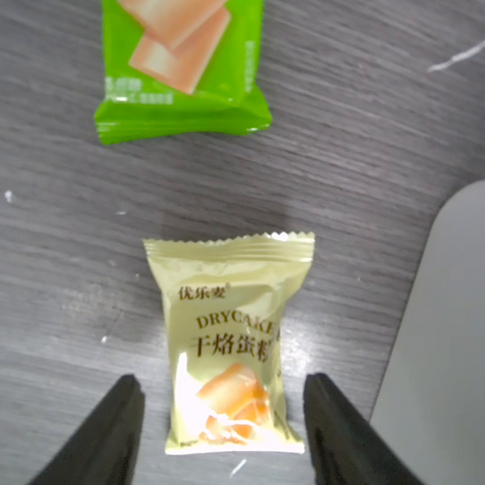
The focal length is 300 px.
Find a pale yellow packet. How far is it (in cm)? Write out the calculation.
Pixel: (227, 336)
Edges: (229, 239), (231, 451)
Span in the image = √((231 - 229)² + (451 - 239)²) = 212 px
Real span ≈ 7.5 cm
Depth = focal length · real span / span in the image = 300 · 7.5 / 212 = 10.6 cm
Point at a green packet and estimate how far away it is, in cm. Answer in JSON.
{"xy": [180, 53], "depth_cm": 8.2}
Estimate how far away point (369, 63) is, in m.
0.098
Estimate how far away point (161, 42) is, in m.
0.081
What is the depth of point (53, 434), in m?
0.118
